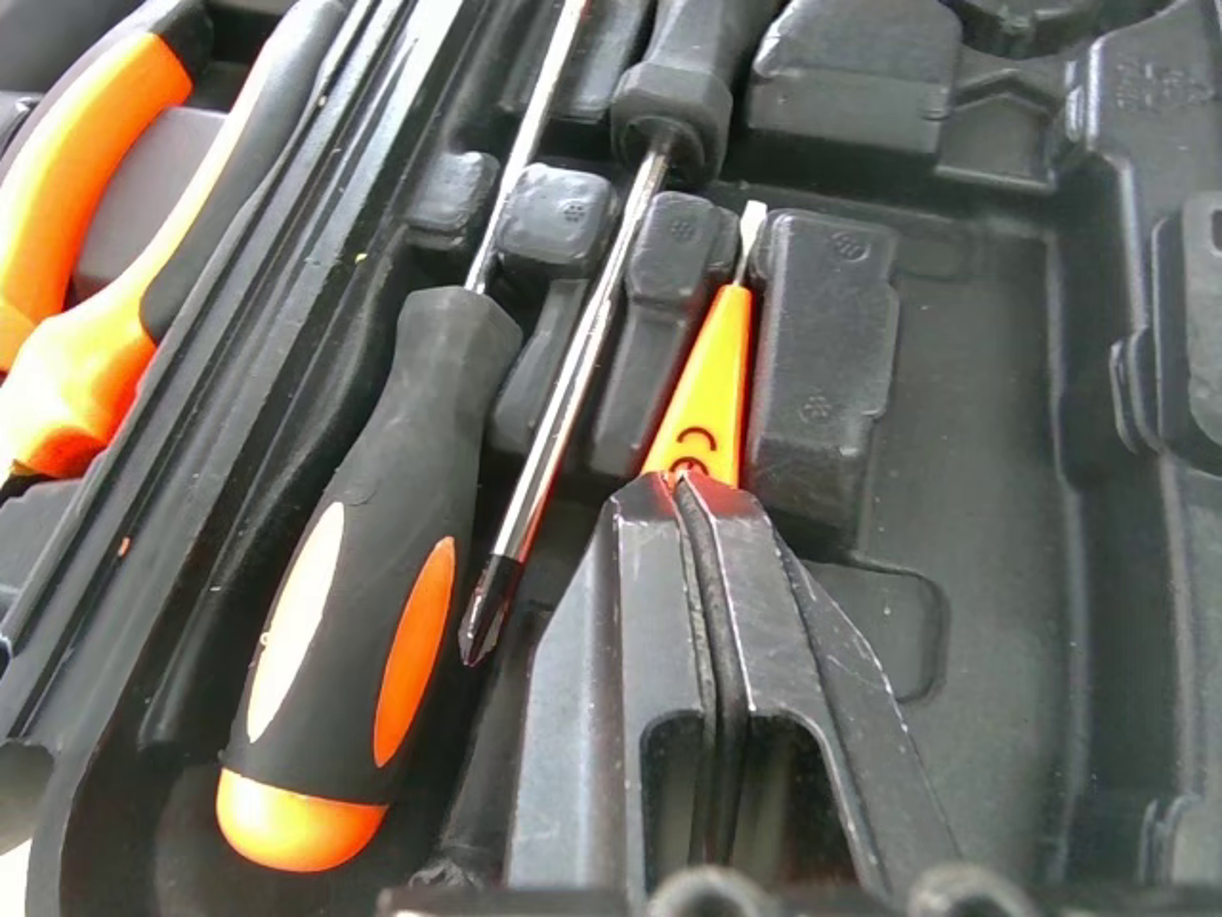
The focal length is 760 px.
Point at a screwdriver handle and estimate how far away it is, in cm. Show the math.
Position in the image: (358, 625)
Opposite edges: (276, 866), (472, 293)
Apparent span = √((472 − 276)² + (866 − 293)²) = 606 px
Actual span ≈ 8.3 cm
Depth = focal length × actual span ÷ apparent span = 760 × 8.3 ÷ 606 = 10.4 cm
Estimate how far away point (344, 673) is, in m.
0.097
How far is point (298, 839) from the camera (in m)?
0.090
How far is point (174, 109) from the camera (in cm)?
14.5
